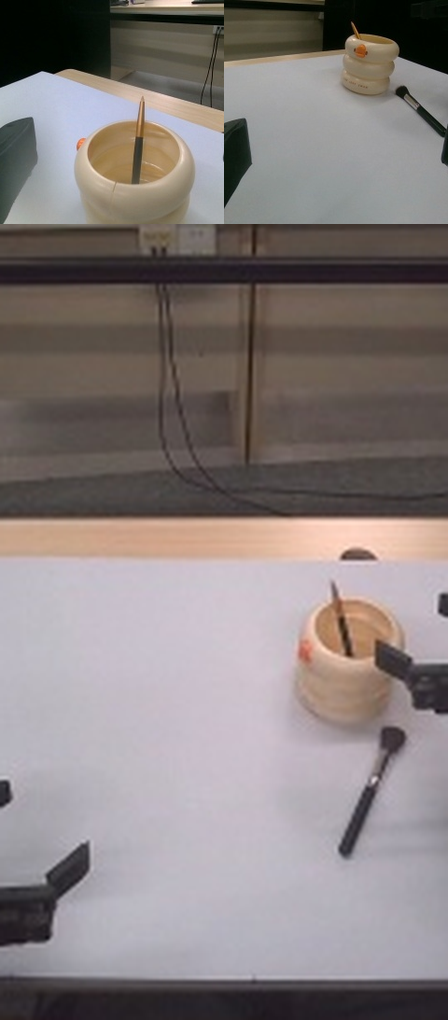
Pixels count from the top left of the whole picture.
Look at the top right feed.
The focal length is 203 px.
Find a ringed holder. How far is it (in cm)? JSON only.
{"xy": [370, 65], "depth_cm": 36.4}
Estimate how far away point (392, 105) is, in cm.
37.6
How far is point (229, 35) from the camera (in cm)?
142.7
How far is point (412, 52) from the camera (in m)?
1.158
